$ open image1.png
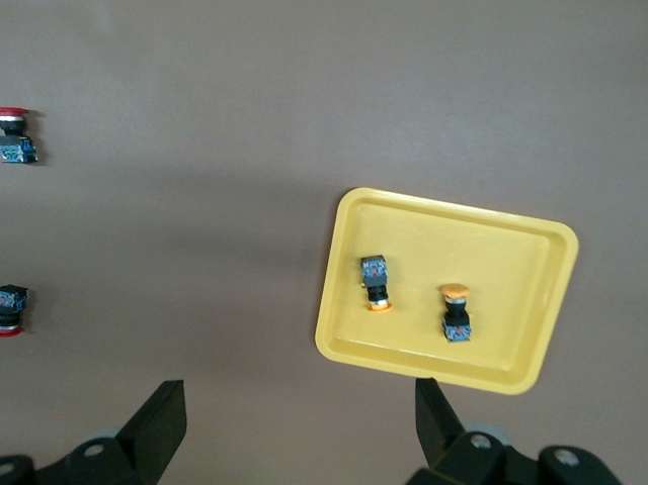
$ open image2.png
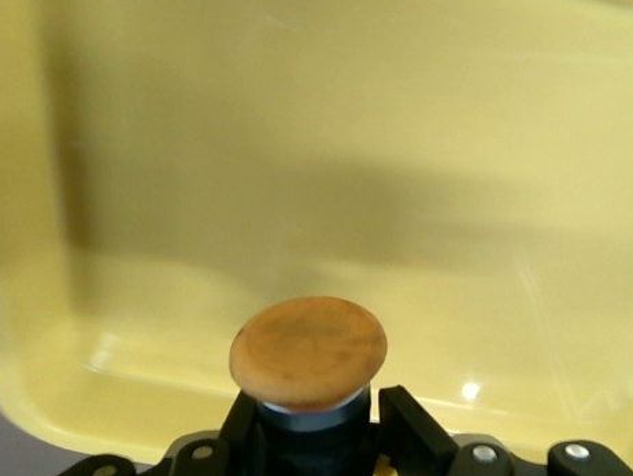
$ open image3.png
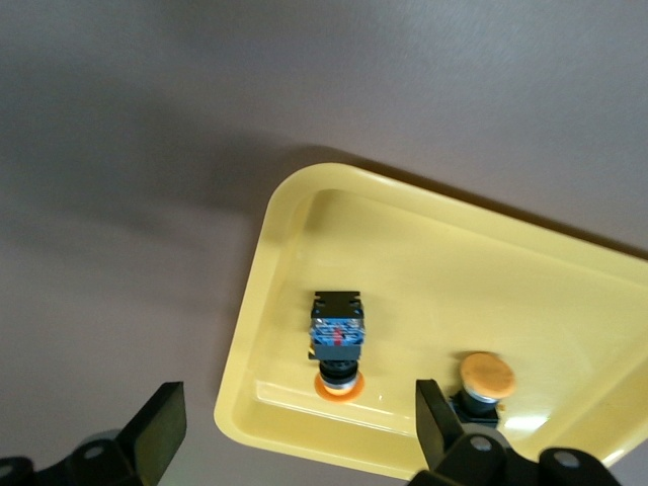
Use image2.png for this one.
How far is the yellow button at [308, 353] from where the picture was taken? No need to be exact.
12 cm
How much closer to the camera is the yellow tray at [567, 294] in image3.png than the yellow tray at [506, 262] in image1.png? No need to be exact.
30 cm
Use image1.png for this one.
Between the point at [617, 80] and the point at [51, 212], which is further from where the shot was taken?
The point at [51, 212]
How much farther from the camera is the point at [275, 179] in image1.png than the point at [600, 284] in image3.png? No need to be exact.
30 cm
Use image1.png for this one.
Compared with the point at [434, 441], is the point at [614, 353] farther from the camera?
Yes
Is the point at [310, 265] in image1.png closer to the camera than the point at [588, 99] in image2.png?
No
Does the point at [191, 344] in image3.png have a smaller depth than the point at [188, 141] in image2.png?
No
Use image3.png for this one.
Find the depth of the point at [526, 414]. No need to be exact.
34 cm
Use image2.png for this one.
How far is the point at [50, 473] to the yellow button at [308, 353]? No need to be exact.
29 cm
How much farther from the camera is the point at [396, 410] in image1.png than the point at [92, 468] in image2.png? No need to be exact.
51 cm
